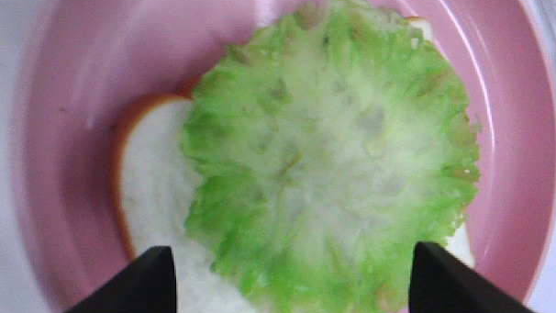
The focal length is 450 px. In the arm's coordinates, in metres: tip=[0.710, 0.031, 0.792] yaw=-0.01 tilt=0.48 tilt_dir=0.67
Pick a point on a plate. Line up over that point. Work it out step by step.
Plate: at (131, 26)
Where the gripper would land: (254, 247)
Gap right in the picture: about -0.037 m
Gap up in the picture: about 0.071 m
Picture right, in the arm's axes = (cos(yaw), sin(yaw)) = (cos(-0.01), sin(-0.01)) = (1.000, -0.010)
Picture up, in the arm's axes = (-sin(yaw), cos(yaw)) = (0.010, 1.000)
Move = gap right * picture right + gap up * picture up = -0.037 * (1.000, -0.010) + 0.071 * (0.010, 1.000) = (-0.036, 0.071) m
Target = tip + move = (0.710, 0.031) + (-0.036, 0.071) = (0.674, 0.102) m
Distance to move = sqrt((-0.036)^2 + 0.071^2) = 0.080 m
Lined up before moving (within 0.02 m)? 0.080 >= 0.02, so no
